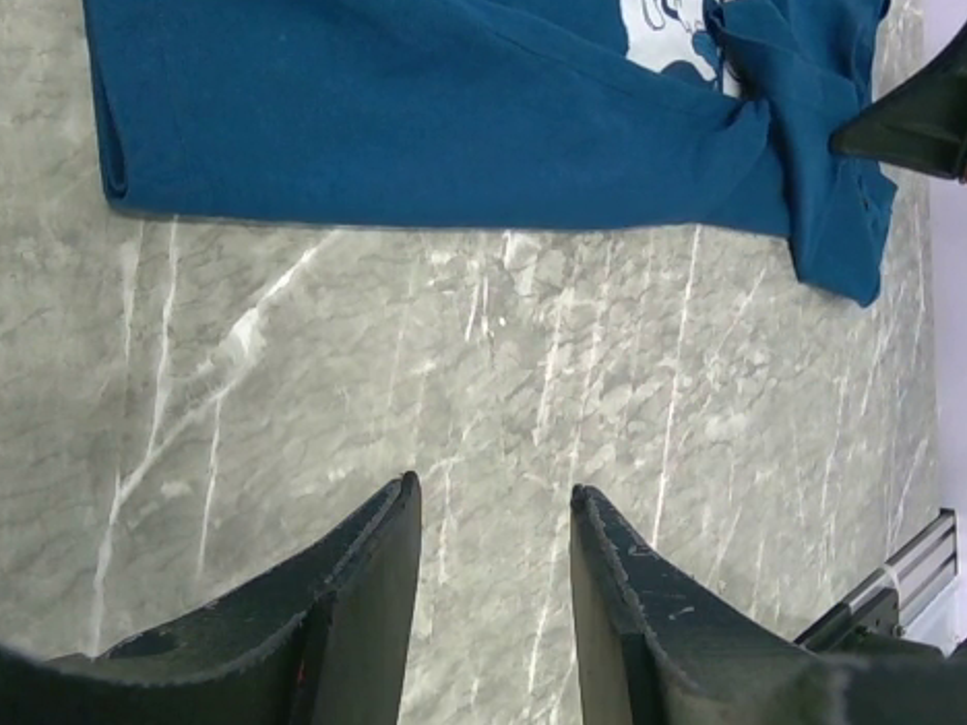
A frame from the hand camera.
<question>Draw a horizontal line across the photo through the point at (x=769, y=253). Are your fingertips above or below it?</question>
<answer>below</answer>
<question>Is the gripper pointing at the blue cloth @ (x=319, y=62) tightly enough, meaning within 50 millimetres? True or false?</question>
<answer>false</answer>
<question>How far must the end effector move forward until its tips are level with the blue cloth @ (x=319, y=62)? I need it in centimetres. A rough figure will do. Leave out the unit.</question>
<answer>19</answer>
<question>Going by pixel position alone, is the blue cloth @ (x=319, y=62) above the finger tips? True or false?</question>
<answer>true</answer>
